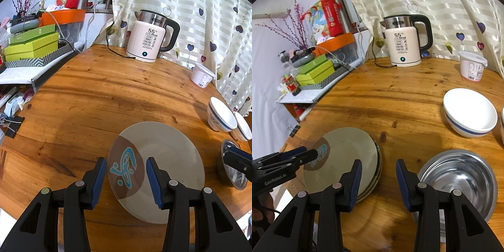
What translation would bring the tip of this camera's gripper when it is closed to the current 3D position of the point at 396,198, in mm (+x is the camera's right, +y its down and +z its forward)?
(27, 67, 28)

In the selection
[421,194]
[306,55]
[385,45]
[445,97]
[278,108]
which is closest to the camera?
[421,194]

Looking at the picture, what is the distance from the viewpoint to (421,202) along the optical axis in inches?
2.41

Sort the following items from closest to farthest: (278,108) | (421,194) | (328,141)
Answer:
(421,194), (328,141), (278,108)

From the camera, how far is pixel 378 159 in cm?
17.7

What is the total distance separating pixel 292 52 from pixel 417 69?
1.050 metres

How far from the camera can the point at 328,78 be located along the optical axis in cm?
53.5

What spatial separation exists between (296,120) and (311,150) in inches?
44.26

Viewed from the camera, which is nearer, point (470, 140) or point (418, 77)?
point (470, 140)

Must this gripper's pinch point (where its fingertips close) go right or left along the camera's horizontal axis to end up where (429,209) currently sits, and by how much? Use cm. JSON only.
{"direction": "right", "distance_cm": 2.8}

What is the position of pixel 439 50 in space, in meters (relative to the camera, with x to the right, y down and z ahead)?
(0.313, -0.387, 0.461)

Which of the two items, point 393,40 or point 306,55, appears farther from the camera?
point 306,55

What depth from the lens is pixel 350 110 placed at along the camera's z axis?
13.02 inches

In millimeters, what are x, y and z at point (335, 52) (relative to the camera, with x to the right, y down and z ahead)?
(-254, -445, 584)

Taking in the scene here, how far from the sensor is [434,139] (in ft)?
0.677

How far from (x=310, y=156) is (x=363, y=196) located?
0.108 meters

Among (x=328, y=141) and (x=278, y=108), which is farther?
(x=278, y=108)

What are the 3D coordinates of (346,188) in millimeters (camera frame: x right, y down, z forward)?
(-22, 43, 73)

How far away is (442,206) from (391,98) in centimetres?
29.5

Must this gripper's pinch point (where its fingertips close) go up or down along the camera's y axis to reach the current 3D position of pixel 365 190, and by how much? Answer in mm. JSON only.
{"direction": "down", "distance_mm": 49}

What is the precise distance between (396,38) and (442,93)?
0.945 ft

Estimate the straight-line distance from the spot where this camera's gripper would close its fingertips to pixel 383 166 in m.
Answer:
0.076

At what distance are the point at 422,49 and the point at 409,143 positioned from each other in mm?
440

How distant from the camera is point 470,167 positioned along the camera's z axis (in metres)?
0.130

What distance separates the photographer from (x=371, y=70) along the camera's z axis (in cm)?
50.2

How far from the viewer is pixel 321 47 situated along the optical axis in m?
0.510

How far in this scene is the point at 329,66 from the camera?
55.4 centimetres
